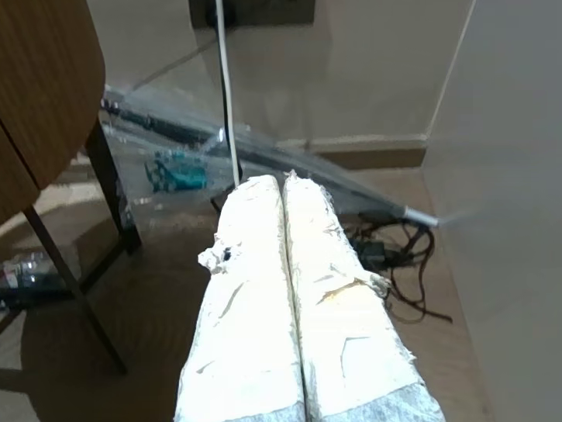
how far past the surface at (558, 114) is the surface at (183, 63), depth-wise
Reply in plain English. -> The distance from the camera to the surface at (183, 63) exceeds that to the surface at (558, 114) by 9.1 inches.
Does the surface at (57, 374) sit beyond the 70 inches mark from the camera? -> No.
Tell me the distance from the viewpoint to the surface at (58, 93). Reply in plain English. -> In this image, the depth of the surface at (58, 93) is roughly 14.4 inches.
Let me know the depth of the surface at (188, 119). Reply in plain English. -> Along the camera's viewing axis, the surface at (188, 119) is 31.3 inches out.
